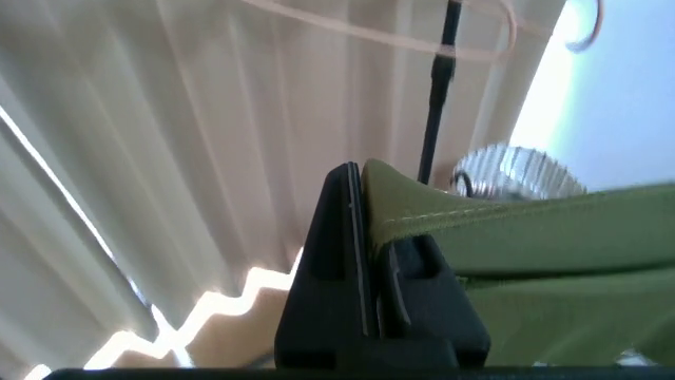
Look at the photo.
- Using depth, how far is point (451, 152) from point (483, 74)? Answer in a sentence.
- I'd say 10.6 in.
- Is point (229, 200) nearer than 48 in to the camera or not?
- Yes.
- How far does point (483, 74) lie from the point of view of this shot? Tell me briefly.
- Depth: 40.5 in.
